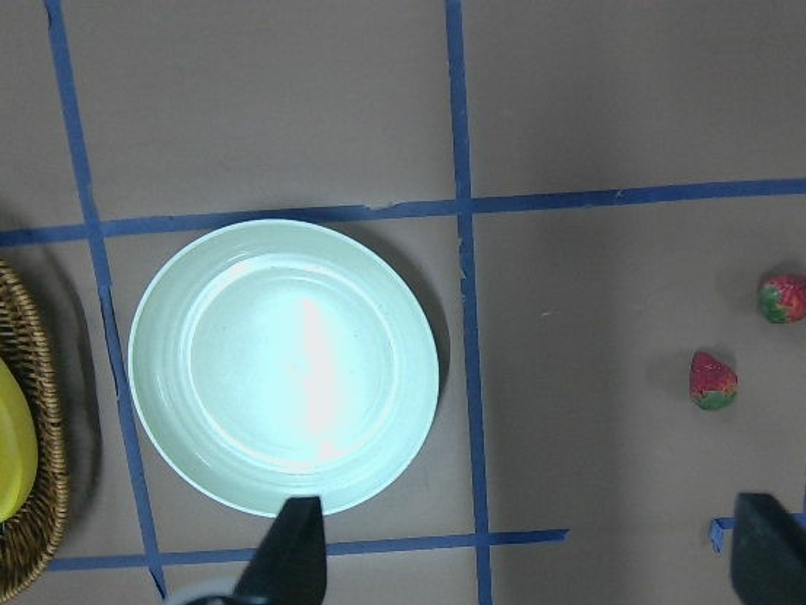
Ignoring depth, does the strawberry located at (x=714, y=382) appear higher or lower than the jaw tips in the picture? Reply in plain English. The strawberry located at (x=714, y=382) is higher in the picture.
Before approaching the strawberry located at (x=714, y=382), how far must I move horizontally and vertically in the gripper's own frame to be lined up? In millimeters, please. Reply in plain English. Aligning the claw with the strawberry located at (x=714, y=382) in the gripper frame takes 136 millimetres right and 43 millimetres down.
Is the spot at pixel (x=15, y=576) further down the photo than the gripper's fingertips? Yes.
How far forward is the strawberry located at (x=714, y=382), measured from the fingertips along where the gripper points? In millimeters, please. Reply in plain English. 284 millimetres in the pointing direction.
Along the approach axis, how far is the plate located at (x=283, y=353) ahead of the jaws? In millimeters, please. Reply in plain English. 289 millimetres along the approach axis.
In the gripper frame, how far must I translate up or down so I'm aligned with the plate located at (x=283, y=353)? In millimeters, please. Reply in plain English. The gripper's vertical error to the plate located at (x=283, y=353), expressed in its own frame, is 26 millimetres down.
